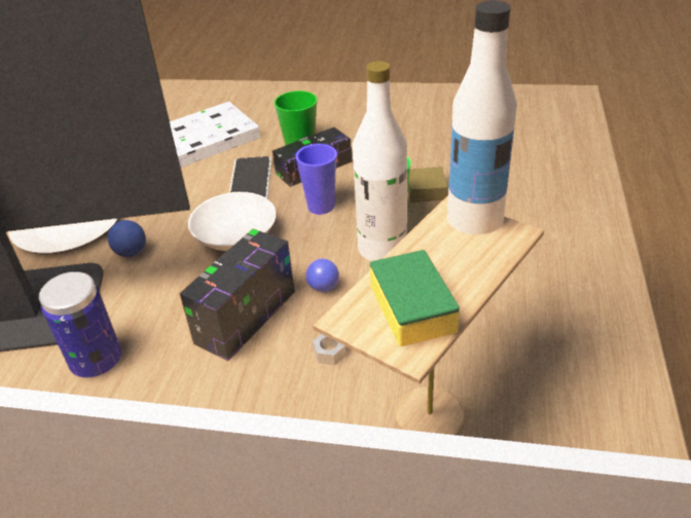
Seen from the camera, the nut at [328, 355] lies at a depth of 90.6 cm.
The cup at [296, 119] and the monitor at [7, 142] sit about 53.4 cm from each other.
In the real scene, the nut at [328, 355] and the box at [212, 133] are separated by 62.3 cm, point to point.
